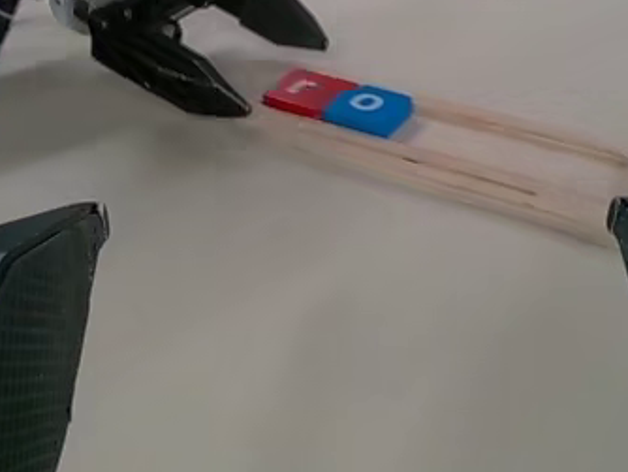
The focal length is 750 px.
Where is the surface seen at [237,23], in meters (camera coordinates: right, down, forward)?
(-0.042, -0.118, 0.405)

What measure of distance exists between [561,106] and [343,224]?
0.13m

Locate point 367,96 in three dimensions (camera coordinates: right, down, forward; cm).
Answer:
(2.5, -6.4, 33.7)

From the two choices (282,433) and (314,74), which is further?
(314,74)

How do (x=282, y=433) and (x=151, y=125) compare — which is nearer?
(x=282, y=433)

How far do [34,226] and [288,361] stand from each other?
139mm

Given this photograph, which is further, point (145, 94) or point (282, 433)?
point (145, 94)

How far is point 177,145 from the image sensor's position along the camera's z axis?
0.32 metres

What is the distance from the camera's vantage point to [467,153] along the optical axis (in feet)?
1.00

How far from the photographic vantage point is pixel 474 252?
259 mm

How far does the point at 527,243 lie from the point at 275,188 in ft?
0.32

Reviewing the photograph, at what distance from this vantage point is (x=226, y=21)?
0.41 metres

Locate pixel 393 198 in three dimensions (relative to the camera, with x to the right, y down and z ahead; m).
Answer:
(0.031, -0.015, 0.285)

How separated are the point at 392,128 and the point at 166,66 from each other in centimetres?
10.3

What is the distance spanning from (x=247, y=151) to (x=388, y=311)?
4.33 inches

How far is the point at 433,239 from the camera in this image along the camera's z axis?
0.27m

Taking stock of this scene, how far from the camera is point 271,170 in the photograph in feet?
0.99

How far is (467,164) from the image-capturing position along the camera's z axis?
29.8 centimetres

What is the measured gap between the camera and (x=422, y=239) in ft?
0.87

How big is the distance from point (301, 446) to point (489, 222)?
0.12 meters

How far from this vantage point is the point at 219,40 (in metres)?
0.39
